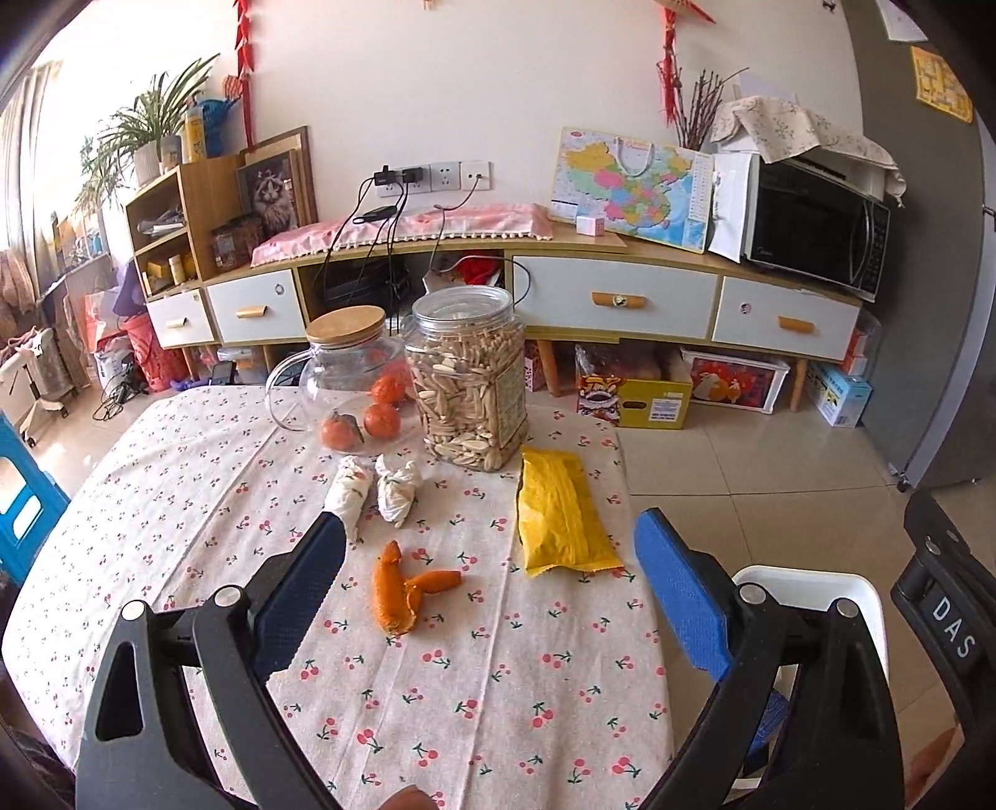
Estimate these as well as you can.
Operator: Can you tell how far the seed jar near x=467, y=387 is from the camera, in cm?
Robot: Estimated at 32.4 cm.
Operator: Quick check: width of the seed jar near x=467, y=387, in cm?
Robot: 10.0 cm, roughly.
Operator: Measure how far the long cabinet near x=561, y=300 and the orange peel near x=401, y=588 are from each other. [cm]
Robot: Best guess: 72.4 cm.
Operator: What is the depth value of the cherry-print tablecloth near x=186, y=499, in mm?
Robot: It's about 324 mm away.
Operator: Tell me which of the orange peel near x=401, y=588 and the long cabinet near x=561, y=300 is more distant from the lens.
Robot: The long cabinet is deeper.
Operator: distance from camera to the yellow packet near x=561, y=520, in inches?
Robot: About 11.3 in.
